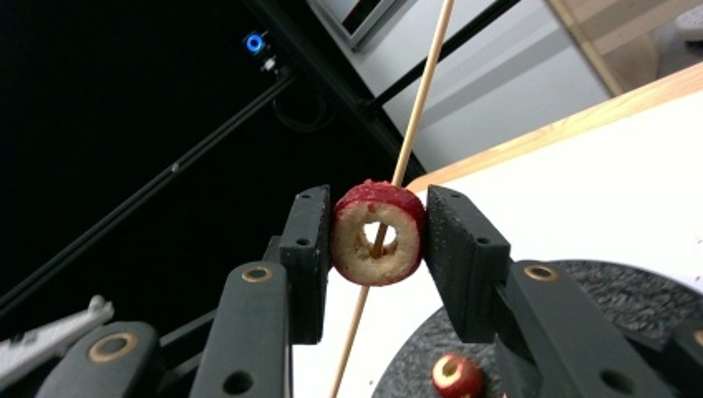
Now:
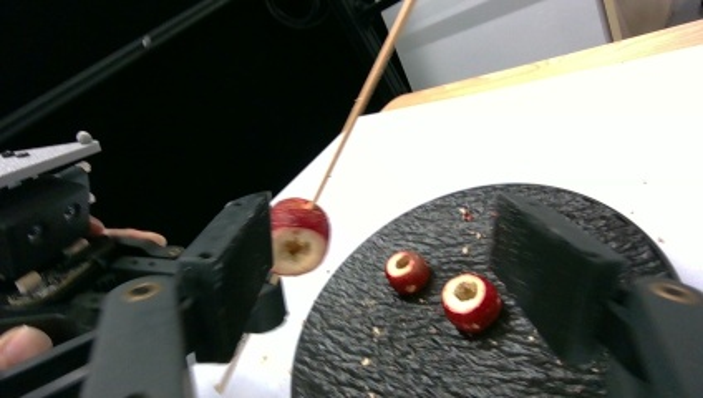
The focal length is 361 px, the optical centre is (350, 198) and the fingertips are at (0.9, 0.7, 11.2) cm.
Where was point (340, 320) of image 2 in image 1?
out of view
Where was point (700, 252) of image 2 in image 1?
out of view
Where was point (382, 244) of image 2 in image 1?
[423, 346]
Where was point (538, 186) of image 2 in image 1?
[580, 261]
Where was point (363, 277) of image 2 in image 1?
[409, 389]
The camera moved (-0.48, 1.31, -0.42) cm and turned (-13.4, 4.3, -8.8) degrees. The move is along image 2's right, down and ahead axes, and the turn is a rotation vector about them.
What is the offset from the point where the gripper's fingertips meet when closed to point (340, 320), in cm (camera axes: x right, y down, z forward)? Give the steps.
Match in image 1: out of view, so can't triangulate
Depth ≈ 25.1 cm
Right of the camera = (x - centre x) * depth / focal length = (340 - 350) * 25.1 / 361 = -0.7 cm
Down from the camera = (y - centre y) * depth / focal length = (320 - 198) * 25.1 / 361 = 8.5 cm
Offset = (right, down, depth) - fingertips = (-0.7, 8.5, 25.1) - (0.9, 0.7, 11.2) = (-1.6, 7.8, 13.9) cm
Is that point where the fingertips would close? no
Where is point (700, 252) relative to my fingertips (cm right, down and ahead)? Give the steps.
Match in image 1: out of view, so can't triangulate
Depth ≈ 17.1 cm
Right of the camera = (x - centre x) * depth / focal length = (700 - 350) * 17.1 / 361 = 16.6 cm
Down from the camera = (y - centre y) * depth / focal length = (252 - 198) * 17.1 / 361 = 2.6 cm
Offset = (right, down, depth) - fingertips = (16.6, 2.6, 17.1) - (0.9, 0.7, 11.2) = (15.7, 1.9, 5.9) cm
Is that point where the fingertips would close? no
